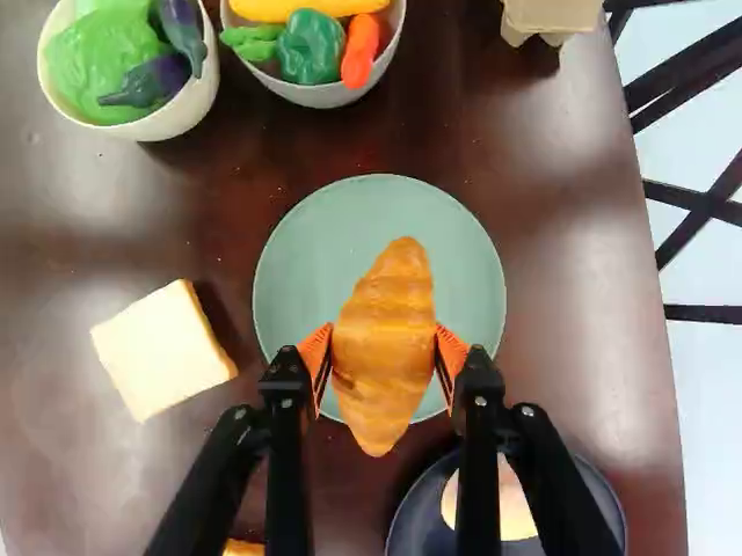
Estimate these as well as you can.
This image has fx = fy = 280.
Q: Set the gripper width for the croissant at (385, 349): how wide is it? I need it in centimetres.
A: approx. 5.9 centimetres
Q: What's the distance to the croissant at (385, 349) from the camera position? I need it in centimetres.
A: approx. 15.1 centimetres
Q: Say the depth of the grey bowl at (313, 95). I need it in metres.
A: approx. 0.250 metres
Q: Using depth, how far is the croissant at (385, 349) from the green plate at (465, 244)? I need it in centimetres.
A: approx. 18.0 centimetres
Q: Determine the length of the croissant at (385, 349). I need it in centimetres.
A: approx. 12.7 centimetres
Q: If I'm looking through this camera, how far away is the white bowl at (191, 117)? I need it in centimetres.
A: approx. 26.7 centimetres
